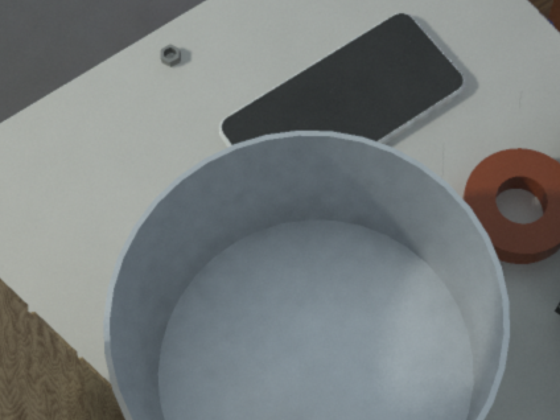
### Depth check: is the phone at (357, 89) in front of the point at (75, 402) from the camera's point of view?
no

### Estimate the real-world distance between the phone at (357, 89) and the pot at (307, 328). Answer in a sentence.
Between the phone at (357, 89) and the pot at (307, 328), the distance is 16.6 centimetres.

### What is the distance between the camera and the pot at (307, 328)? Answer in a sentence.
The pot at (307, 328) has a depth from the camera of 59.4 centimetres.

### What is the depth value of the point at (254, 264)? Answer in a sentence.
The distance from the camera to the point at (254, 264) is 61.3 centimetres.

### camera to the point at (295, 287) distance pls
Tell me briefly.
The point at (295, 287) is at a depth of 60.5 centimetres.

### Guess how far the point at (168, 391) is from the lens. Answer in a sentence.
From where the picture was taken, the point at (168, 391) is about 58.6 centimetres away.

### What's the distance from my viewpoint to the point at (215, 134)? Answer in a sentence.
Relative to the camera, the point at (215, 134) sits at a depth of 65.5 centimetres.

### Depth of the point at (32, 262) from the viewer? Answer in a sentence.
By my estimate, the point at (32, 262) is 62.9 centimetres from the camera.

